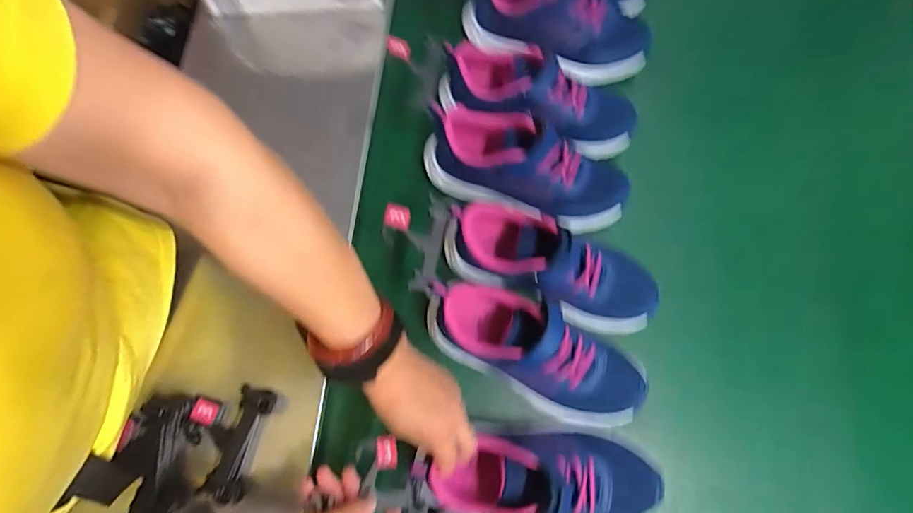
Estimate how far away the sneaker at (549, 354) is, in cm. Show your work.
Edge pixels: (431, 293), (637, 411)
Real size across the line of sight ≈ 24.4 cm
Size in pixels = √((637 − 431)² + (411 − 293)²) = 237 px
Focal length ≈ 440 px
Depth = focal length × real size / size in pixels = 440 × 24.4 / 237 = 45.3 cm
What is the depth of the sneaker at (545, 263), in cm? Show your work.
Edge pixels: (446, 224), (657, 310)
Real size across the line of sight ≈ 24.2 cm
Size in pixels = √((657 − 446)² + (310 − 224)²) = 228 px
Depth = focal length × real size / size in pixels = 440 × 24.2 / 228 = 46.7 cm
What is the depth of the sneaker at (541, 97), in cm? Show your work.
Edge pixels: (444, 64), (635, 128)
Real size across the line of sight ≈ 23.6 cm
Size in pixels = √((635 − 444)² + (128 − 64)²) = 201 px
Depth = focal length × real size / size in pixels = 440 × 23.6 / 201 = 51.7 cm
